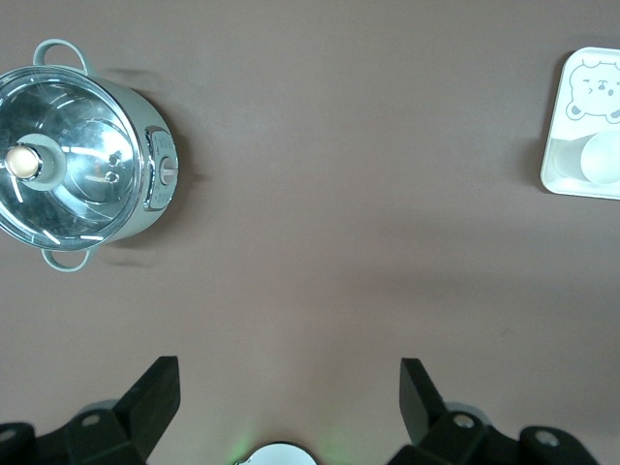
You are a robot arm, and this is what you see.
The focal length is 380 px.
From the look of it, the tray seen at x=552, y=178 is 598 mm from the camera.
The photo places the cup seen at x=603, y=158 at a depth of 509 mm.
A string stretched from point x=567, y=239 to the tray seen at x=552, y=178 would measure 112 mm.
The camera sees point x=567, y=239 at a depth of 628 mm.
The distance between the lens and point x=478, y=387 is 683 mm.
